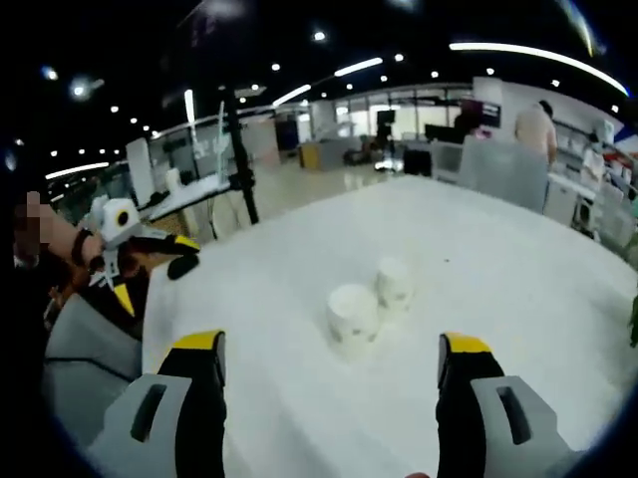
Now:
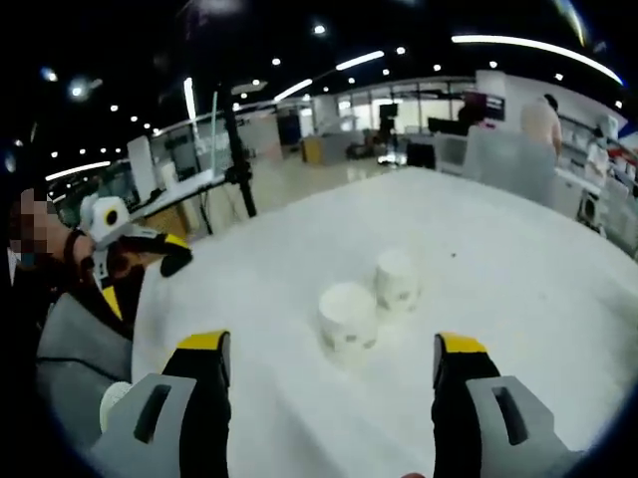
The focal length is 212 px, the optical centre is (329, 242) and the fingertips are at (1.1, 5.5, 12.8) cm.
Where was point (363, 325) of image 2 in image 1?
[367, 320]
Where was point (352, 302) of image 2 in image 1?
[358, 302]
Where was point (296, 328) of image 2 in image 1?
[300, 327]
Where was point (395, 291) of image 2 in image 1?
[393, 292]
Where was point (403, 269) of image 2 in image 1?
[400, 272]
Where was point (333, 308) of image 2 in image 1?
[341, 306]
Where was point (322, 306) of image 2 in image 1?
[331, 304]
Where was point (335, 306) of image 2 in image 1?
[344, 305]
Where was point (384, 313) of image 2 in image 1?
[383, 311]
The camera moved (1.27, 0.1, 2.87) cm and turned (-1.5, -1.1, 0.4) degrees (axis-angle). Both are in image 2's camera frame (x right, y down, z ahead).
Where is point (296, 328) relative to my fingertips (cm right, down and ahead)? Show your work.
Same point in image 1: (300, 327)
Lens distortion: small
With the camera's turn undone = (300, 327) rotated by (1.5, 1.1, -0.4) degrees = (305, 321)
Parallax in x = 305 - 296 = 9 px, too small to triangulate
Depth by eye: about 25.9 cm
Right of the camera: about -4.3 cm
Down from the camera: about 11.2 cm
Offset = (right, down, depth) - fingertips = (-4.3, 11.2, 25.9) - (1.1, 5.5, 12.8) = (-5.4, 5.7, 13.1) cm
Would closing now pinch that exact spot? no
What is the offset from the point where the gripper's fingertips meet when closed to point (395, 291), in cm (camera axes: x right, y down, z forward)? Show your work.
Same point in image 1: (393, 292)
Lens distortion: small
With the camera's turn undone = (393, 292) rotated by (1.5, 1.1, -0.4) degrees = (397, 286)
Parallax in y = 286 - 291 = -5 px, too small to triangulate
Depth by eye: about 21.7 cm
Right of the camera: about 7.1 cm
Down from the camera: about 5.3 cm
Offset = (right, down, depth) - fingertips = (7.1, 5.3, 21.7) - (1.1, 5.5, 12.8) = (6.0, -0.2, 8.9) cm
Would closing now pinch that exact spot? no
